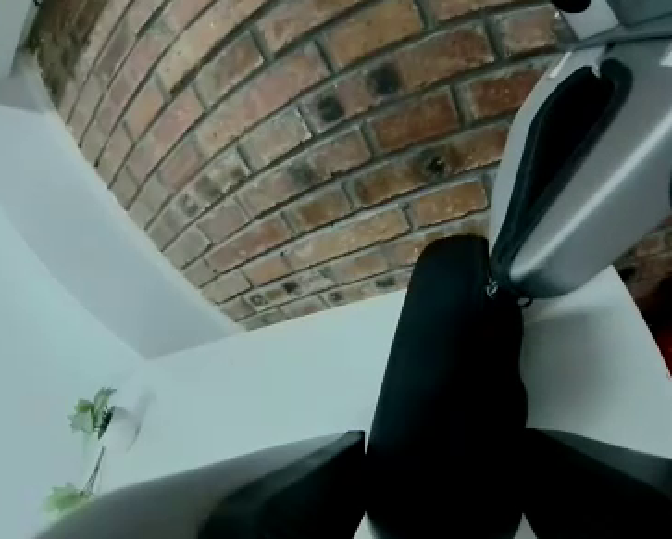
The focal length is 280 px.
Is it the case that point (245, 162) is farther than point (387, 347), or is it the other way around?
point (245, 162)

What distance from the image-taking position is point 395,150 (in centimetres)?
34.1

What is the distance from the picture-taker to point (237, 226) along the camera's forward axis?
50.2 centimetres

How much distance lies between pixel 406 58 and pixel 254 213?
317 millimetres

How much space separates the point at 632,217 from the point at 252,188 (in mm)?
460

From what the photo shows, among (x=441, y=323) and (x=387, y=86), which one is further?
(x=387, y=86)

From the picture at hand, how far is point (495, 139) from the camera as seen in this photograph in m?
0.286

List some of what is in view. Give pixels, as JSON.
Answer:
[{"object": "glasses case", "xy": [445, 380]}]

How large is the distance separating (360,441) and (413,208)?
336mm

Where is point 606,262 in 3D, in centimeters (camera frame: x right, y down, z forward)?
(7.5, -0.4, 5.5)

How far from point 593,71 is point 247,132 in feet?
1.328

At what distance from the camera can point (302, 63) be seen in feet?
1.021

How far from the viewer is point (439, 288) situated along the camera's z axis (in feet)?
0.386

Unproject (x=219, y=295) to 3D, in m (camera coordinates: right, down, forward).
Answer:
(-0.263, 0.054, 0.650)

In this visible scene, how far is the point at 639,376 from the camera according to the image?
70mm

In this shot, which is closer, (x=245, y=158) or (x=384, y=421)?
(x=384, y=421)

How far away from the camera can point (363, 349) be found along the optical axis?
0.198 meters

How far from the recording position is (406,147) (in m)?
0.334
